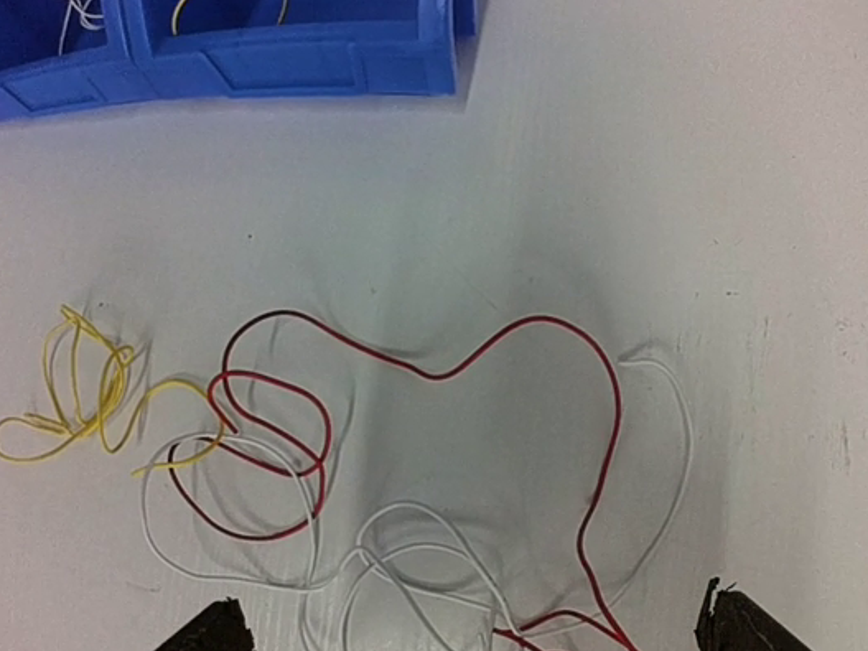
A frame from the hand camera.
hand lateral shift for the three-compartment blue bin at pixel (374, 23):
left 39 mm
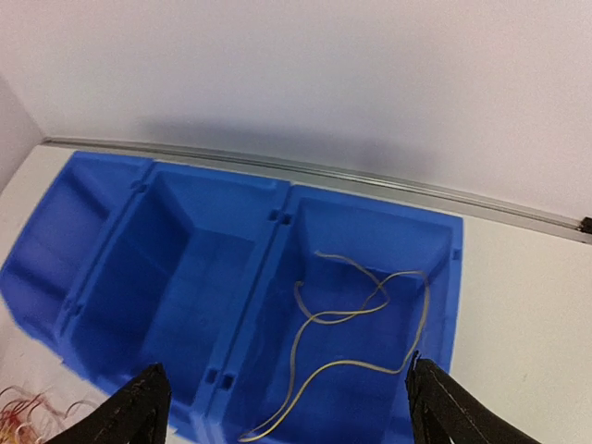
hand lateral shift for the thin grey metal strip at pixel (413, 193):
right 176 mm
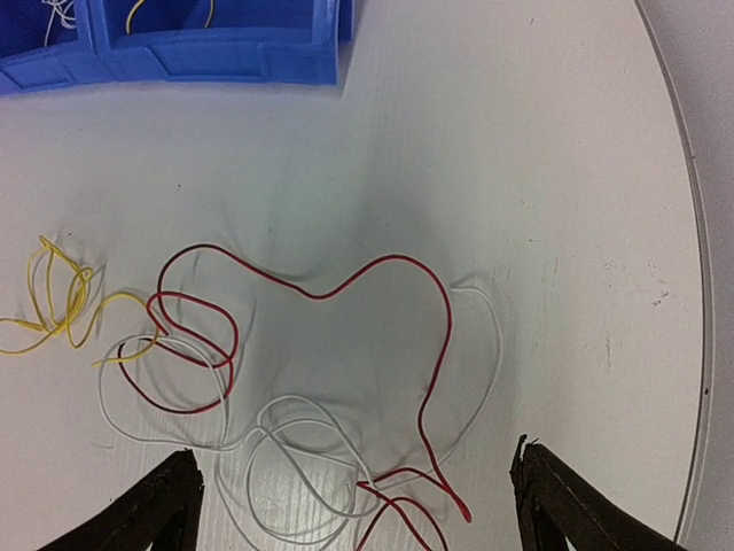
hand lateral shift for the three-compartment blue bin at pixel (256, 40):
left 52 mm
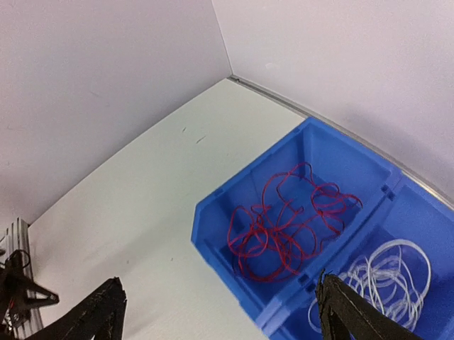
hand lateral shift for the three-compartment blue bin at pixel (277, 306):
right 53 mm
